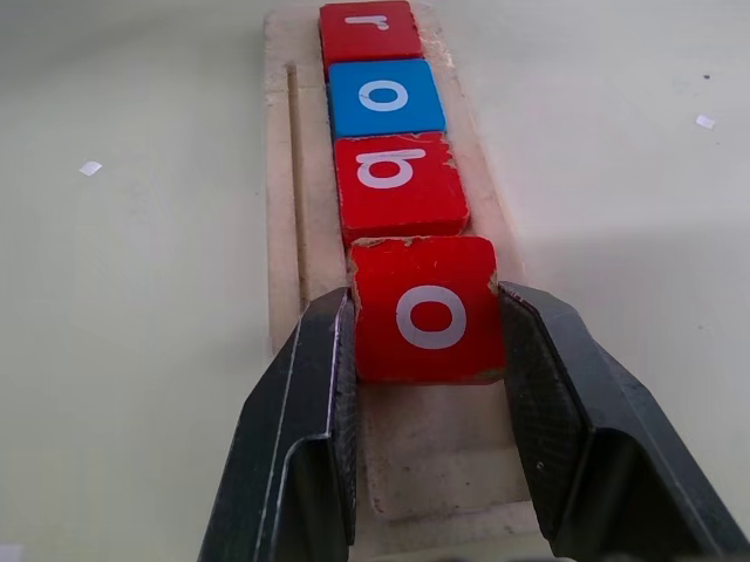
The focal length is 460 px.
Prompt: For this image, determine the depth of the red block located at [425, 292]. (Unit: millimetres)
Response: 95

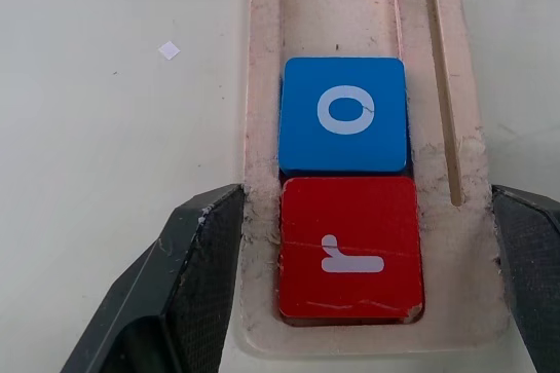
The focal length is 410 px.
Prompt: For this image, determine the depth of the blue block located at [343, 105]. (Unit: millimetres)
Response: 105

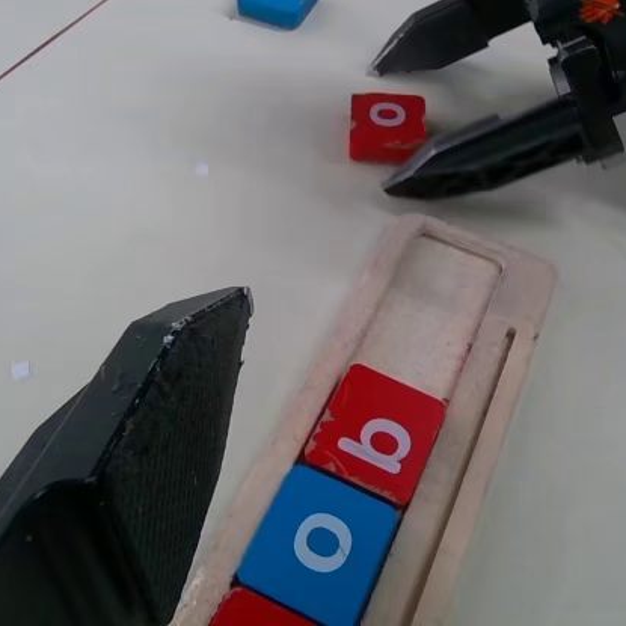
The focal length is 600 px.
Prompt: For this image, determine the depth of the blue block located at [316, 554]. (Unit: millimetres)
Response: 147

